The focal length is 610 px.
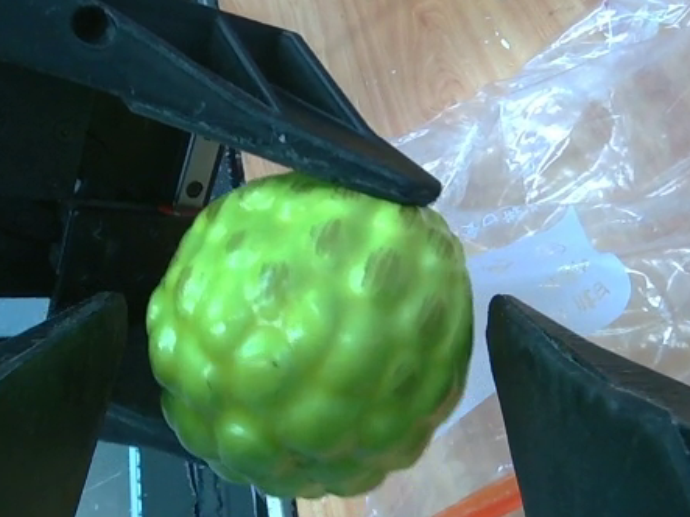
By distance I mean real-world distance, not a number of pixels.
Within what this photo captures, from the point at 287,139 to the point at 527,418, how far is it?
7.5 cm

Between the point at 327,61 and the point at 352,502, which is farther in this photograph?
the point at 327,61

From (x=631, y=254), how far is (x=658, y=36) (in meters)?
0.103

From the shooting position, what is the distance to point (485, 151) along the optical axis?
0.345 m

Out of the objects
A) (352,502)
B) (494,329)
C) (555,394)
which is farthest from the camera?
(352,502)

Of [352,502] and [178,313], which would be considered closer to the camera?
[178,313]

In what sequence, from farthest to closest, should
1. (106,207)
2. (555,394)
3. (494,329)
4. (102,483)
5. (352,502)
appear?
(102,483) > (352,502) > (106,207) > (494,329) > (555,394)

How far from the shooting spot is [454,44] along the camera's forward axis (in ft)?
1.283

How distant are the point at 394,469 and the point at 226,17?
0.391 feet

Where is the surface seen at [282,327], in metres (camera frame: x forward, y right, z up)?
(0.110, -0.011, -0.012)

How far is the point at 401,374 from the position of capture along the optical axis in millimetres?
114

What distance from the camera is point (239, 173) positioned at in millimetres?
475

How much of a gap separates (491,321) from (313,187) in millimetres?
59

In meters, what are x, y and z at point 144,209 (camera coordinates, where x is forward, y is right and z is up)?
(0.185, -0.062, 0.015)

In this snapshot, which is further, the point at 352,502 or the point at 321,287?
the point at 352,502

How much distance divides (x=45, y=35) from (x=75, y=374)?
7.0cm

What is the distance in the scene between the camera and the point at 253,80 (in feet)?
0.470

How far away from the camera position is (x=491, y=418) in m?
0.305

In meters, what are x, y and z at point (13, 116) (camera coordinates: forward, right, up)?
(0.144, -0.081, 0.035)

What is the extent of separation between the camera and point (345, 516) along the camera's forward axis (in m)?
0.333

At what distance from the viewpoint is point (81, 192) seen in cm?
17.7

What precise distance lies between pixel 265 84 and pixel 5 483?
9.6 cm

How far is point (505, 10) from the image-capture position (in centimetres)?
37.7
